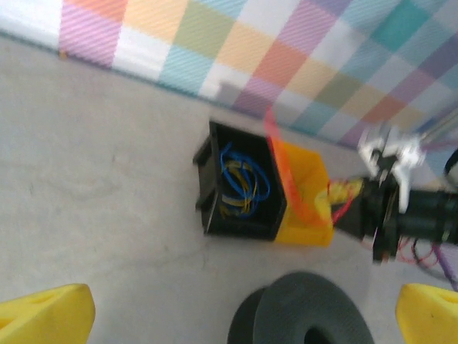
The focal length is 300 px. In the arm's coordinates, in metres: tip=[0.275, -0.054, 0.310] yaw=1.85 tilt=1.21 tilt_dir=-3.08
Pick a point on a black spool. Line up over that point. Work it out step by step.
Black spool: pixel (298, 323)
Spot straight below the gripper: below the picture
Error right in the picture ≈ 0.213 m
Error up in the picture ≈ 0.077 m
Picture right, in the arm's axes = (cos(yaw), sin(yaw)) = (cos(1.85), sin(1.85)) = (-0.276, 0.961)
Picture up, in the arm's axes = (-sin(yaw), cos(yaw)) = (-0.961, -0.276)
Move = error right × picture right + error up × picture up = 0.213 × (-0.276, 0.961) + 0.077 × (-0.961, -0.276) = (-0.133, 0.183) m
Target = tip + move = (0.275, -0.054) + (-0.133, 0.183) = (0.142, 0.129) m
Length of the move = √((-0.133)² + 0.183²) = 0.226 m
Lined up before the move (within 0.02 m)? 0.226 ≥ 0.02, so no
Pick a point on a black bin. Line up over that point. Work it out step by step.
Black bin: pixel (263, 224)
Spot straight below the gripper: below the picture
Error right in the picture ≈ 0.192 m
Error up in the picture ≈ 0.238 m
Picture right, in the arm's axes = (cos(yaw), sin(yaw)) = (cos(1.85), sin(1.85)) = (-0.276, 0.961)
Picture up, in the arm's axes = (-sin(yaw), cos(yaw)) = (-0.961, -0.276)
Move = error right × picture right + error up × picture up = 0.192 × (-0.276, 0.961) + 0.238 × (-0.961, -0.276) = (-0.282, 0.119) m
Target = tip + move = (0.275, -0.054) + (-0.282, 0.119) = (-0.007, 0.065) m
Length of the move = √((-0.282)² + 0.119²) = 0.306 m
Lined up before the move (within 0.02 m)? 0.306 ≥ 0.02, so no
